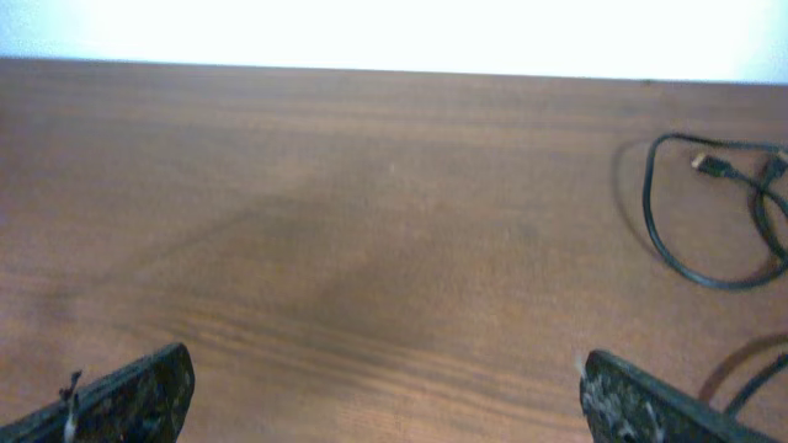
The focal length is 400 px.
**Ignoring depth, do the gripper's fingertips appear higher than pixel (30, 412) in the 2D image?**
Yes.

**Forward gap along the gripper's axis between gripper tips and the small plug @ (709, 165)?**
29.7 centimeters more.

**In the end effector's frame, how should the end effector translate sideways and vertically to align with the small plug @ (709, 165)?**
You'd move 30.3 centimeters to the right and 3.8 centimeters down.

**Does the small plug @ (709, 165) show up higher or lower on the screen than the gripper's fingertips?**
In the picture, the small plug @ (709, 165) appears higher than the gripper's fingertips.

